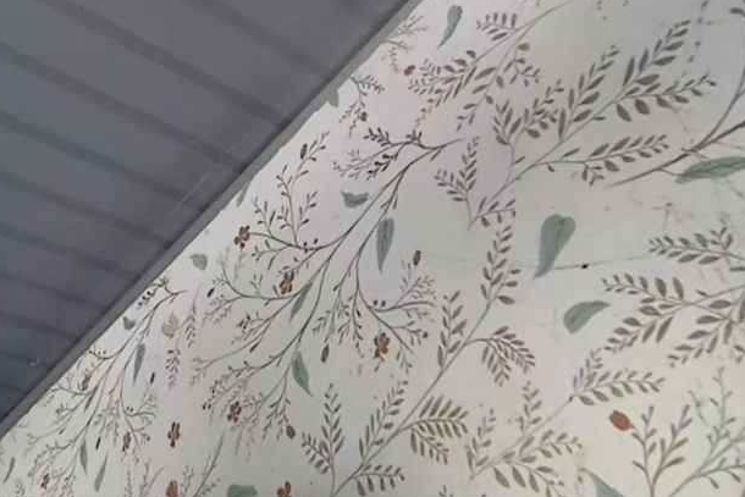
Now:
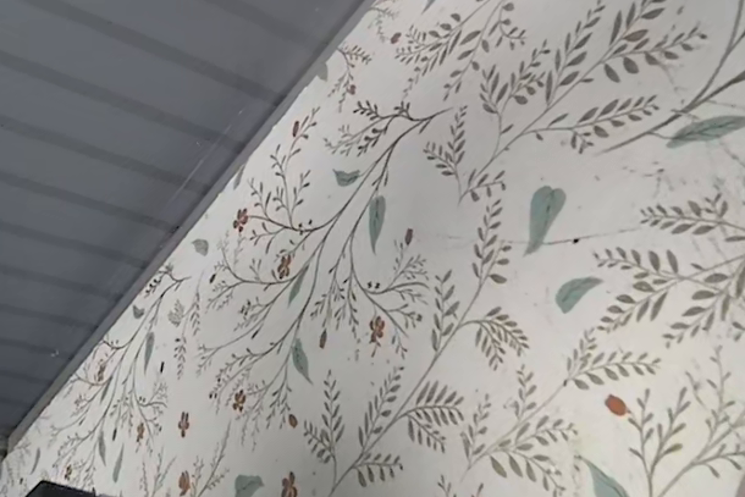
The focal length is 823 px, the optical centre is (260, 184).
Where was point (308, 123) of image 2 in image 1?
[316, 147]
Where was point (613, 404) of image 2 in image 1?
[617, 420]
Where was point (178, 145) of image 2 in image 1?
[183, 161]
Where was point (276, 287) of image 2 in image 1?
[278, 302]
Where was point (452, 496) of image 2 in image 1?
out of view
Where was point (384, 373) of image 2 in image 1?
[387, 387]
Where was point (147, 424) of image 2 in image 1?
[133, 433]
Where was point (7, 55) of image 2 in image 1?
[28, 58]
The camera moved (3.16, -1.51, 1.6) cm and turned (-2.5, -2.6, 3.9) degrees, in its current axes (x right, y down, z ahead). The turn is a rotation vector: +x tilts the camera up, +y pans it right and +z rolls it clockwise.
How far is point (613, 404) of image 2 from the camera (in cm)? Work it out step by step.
Match in image 1: (617, 420)
Lens distortion: small, but non-square pixels can throw off triangulation
Estimated depth: about 32.5 cm
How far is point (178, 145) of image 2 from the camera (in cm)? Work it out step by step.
Match in image 1: (183, 161)
Lens distortion: small
Without the rotation = (183, 161) rotated by (2.5, 2.6, -3.9) degrees = (218, 129)
Parallax in x = 218 - 178 = 40 px
Pixels from centre = 218 - 260 = -42 px
Depth = (focal length * move right - pixels from centre * move ahead) / parallax = (823 * 3.16 - (-42) * 1.6) / 40 = (2600.68 - (-67.2)) / 40 = 2667.88 / 40 = 66.7 cm
